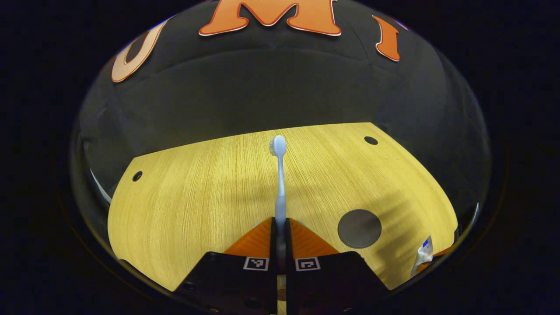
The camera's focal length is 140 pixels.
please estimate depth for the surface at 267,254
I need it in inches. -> I'd estimate 2.9 inches.
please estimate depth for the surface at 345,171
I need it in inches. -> I'd estimate 14.0 inches.
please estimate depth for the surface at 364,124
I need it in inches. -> I'd estimate 22.7 inches.
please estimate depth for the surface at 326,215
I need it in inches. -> I'd estimate 10.2 inches.
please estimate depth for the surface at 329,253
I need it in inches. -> I'd estimate 2.9 inches.
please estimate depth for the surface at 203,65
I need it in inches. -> I'd estimate 10.8 inches.
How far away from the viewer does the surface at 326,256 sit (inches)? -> 2.6 inches from the camera.
